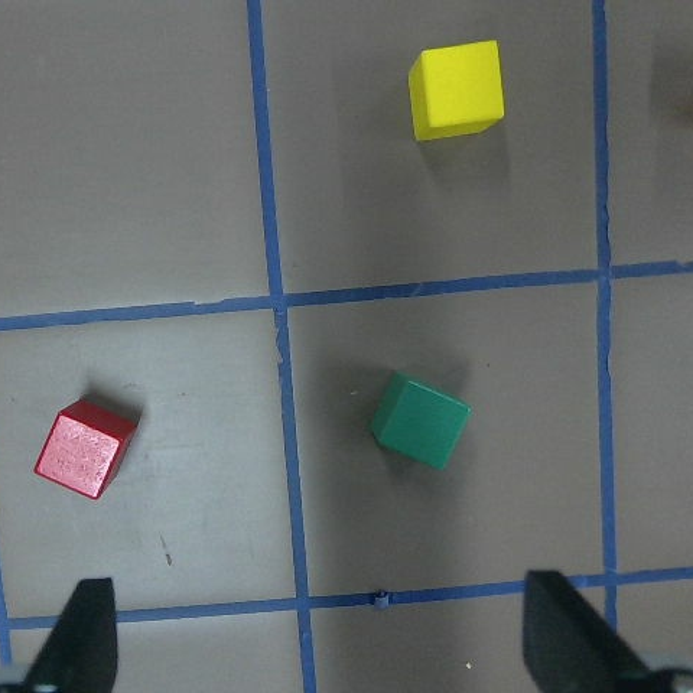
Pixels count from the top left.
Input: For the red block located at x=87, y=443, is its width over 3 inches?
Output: No.
